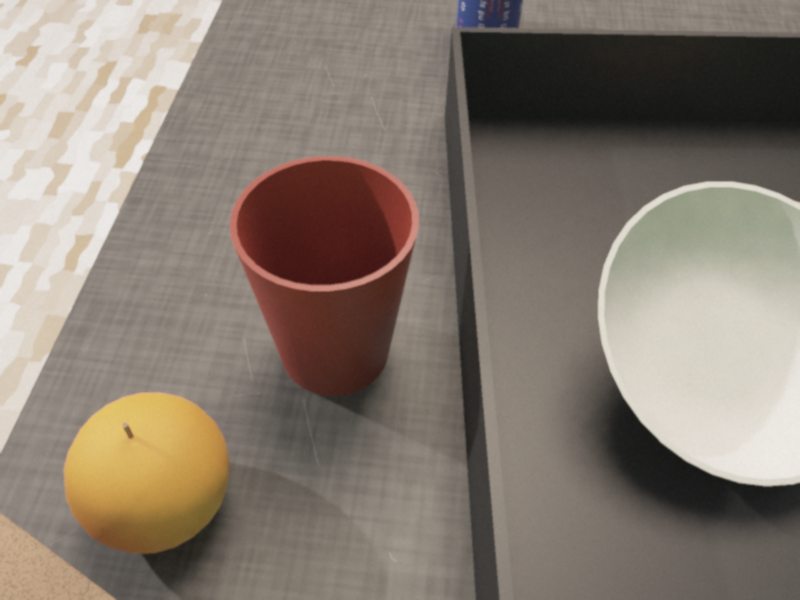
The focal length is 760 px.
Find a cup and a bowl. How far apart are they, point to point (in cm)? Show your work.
Cup: at (327, 246), depth ≈ 42.0 cm
Bowl: at (711, 327), depth ≈ 41.8 cm
Offset across the image ≈ 21.7 cm
Depth offset = 42.0 − 41.8 = 0.2 cm
Total distance = √(offset across the image² + depth offset²) = √(21.7² + 0.2²) = 21.7 cm
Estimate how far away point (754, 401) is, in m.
0.409
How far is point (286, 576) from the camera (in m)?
0.359
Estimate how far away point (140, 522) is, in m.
0.322
